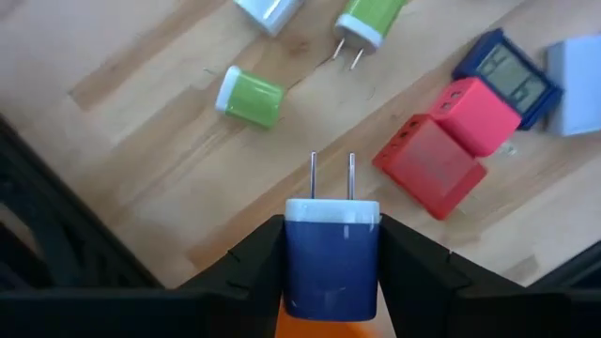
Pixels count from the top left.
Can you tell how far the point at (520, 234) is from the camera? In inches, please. 9.0 inches
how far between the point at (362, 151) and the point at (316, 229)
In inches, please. 5.4 inches
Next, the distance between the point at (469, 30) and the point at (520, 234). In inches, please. 6.1 inches
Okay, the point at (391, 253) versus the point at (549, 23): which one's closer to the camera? the point at (391, 253)
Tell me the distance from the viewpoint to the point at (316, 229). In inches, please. 3.3 inches
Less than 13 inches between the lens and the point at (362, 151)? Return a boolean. true
